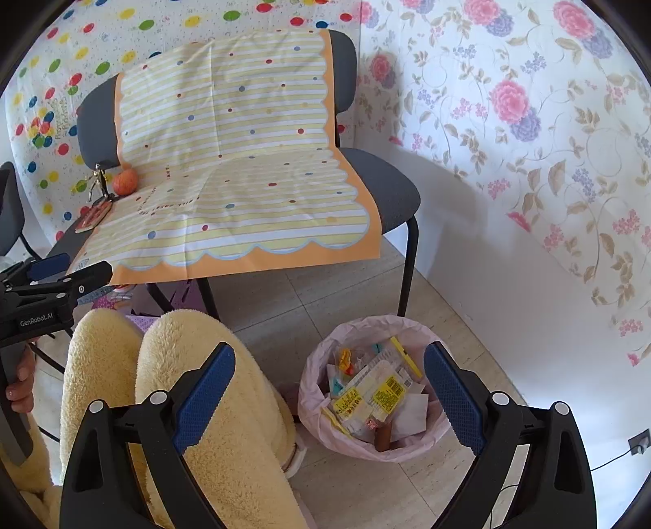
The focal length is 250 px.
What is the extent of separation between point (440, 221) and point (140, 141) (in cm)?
89.7

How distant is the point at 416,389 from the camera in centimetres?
44.2

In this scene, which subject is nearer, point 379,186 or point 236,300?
point 379,186

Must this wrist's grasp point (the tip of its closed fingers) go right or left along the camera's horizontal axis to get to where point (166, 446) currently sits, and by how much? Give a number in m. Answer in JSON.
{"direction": "left", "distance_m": 0.044}

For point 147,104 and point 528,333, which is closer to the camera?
point 147,104

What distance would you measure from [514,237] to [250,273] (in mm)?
862

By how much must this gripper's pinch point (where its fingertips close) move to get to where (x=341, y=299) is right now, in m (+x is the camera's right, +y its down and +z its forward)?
(0.045, 0.038, 0.705)

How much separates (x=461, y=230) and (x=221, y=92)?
746mm

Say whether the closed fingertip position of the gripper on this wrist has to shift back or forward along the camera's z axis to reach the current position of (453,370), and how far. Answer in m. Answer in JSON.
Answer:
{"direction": "back", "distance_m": 0.047}

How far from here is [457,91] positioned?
1.505 ft

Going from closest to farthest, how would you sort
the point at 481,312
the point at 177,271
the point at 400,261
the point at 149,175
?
the point at 177,271
the point at 149,175
the point at 481,312
the point at 400,261

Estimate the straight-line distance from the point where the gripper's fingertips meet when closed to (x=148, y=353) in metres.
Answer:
0.22

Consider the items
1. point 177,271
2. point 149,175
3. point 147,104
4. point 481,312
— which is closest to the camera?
point 177,271

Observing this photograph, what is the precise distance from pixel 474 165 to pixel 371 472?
2.741ft

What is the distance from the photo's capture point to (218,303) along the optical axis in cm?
81.2

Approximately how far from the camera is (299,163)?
1.669 feet

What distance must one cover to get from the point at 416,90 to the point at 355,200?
0.54 metres

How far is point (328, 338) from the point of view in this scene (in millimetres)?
427

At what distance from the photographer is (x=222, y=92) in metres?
0.43

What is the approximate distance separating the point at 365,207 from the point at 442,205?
454 millimetres

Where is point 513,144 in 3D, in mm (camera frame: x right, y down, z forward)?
(429, -307, 402)

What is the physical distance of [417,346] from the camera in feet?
1.51

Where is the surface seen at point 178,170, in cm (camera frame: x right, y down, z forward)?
(-38.9, -27.7, 52.3)

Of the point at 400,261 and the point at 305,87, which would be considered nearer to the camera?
the point at 305,87

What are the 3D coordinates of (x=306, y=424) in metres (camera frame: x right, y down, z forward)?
(-0.032, 0.227, 0.338)

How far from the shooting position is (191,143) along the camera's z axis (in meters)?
0.49

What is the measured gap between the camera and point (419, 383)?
455mm
